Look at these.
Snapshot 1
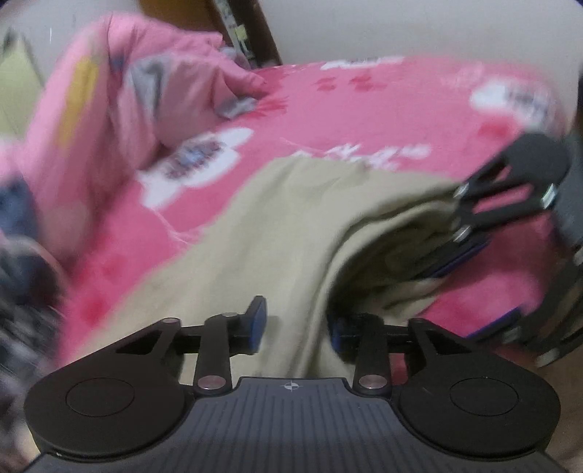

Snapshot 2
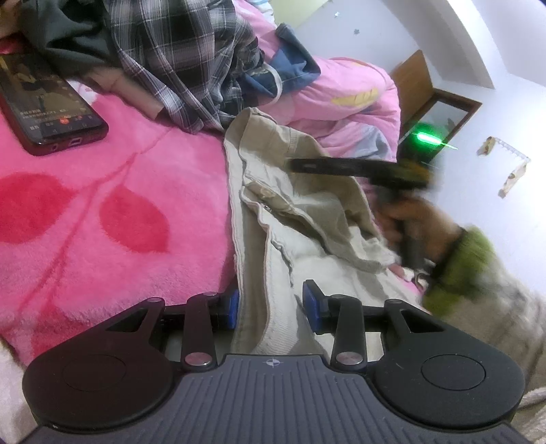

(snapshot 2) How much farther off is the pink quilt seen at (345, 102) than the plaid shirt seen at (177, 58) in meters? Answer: Roughly 0.356 metres farther from the camera.
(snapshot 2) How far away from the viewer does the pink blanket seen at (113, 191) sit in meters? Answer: I'd say 0.130 metres.
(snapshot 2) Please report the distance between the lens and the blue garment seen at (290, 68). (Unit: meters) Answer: Somewhere near 0.435 metres.
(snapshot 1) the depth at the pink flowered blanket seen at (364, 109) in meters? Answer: 0.406 metres from the camera.
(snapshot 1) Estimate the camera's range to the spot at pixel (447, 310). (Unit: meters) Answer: That's 0.155 metres.
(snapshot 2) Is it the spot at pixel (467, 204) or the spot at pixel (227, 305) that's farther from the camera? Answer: The more distant is the spot at pixel (467, 204).
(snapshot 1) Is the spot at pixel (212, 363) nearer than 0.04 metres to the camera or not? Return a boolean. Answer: False
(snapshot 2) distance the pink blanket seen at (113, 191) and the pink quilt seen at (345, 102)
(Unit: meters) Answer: Roughly 0.573 metres in a straight line.
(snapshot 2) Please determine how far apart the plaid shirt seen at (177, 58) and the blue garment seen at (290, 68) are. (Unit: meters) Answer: 0.303 metres or so.
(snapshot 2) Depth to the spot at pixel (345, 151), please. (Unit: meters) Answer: Looks like 0.702 metres.
